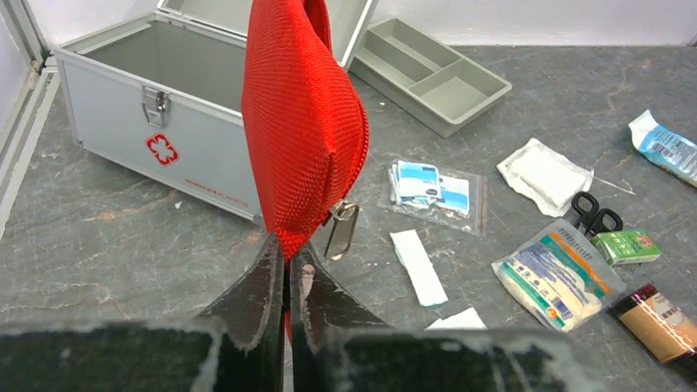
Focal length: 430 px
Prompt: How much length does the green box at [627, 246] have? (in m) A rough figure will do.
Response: 0.06

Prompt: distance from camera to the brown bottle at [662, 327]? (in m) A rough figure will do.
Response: 0.39

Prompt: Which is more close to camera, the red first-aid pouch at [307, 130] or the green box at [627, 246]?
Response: red first-aid pouch

